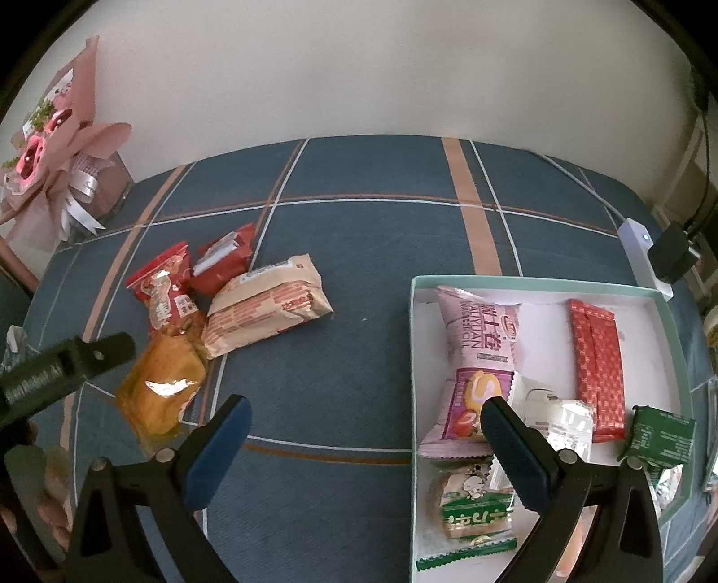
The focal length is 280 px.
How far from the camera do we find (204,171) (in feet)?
1.068

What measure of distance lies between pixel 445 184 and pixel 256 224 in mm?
203

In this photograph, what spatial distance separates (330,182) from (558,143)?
364 millimetres

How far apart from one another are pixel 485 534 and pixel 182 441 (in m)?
0.212

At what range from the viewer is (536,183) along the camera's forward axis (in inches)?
10.74

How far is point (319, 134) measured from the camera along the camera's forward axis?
0.332m

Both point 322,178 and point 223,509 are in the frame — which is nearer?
point 223,509

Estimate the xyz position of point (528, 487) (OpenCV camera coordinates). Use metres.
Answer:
(0.050, 0.052, 0.060)

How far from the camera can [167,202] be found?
0.301 metres

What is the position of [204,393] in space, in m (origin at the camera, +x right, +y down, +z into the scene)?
(-0.119, 0.059, 0.177)

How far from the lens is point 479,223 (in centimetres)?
23.8

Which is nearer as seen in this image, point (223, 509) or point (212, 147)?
point (223, 509)

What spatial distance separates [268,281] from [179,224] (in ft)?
0.694

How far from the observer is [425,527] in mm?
125

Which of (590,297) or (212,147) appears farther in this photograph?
(212,147)

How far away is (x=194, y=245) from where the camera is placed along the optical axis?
0.249 metres

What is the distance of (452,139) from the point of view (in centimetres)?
32.1

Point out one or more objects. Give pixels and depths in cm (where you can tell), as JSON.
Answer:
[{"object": "orange packet", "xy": [162, 390], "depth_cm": 14.5}, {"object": "white power strip", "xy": [641, 255]}, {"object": "red bar", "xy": [597, 358], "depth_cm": 15.7}, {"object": "green-white packet", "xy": [471, 502], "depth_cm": 11.7}, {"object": "small green carton", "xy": [660, 435]}, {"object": "white mint-rimmed box", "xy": [538, 284], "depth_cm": 17.7}]
